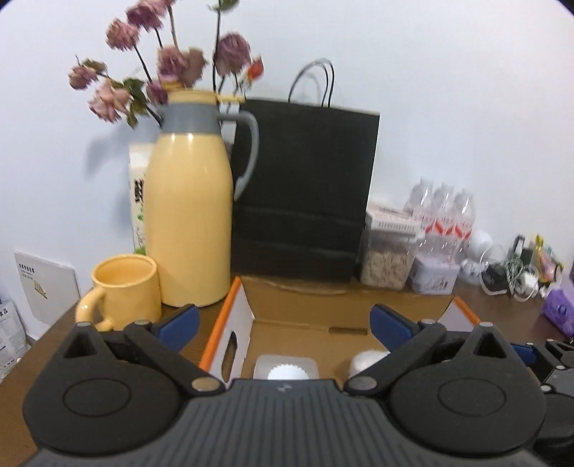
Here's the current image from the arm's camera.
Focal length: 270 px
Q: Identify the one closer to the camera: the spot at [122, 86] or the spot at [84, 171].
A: The spot at [122, 86].
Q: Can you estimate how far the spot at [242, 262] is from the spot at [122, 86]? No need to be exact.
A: Approximately 399 mm.
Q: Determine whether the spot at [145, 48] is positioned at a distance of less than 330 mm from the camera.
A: No.
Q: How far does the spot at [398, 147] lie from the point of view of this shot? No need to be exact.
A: Approximately 541 mm.
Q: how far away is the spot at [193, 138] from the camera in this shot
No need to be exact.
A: Approximately 323 mm.
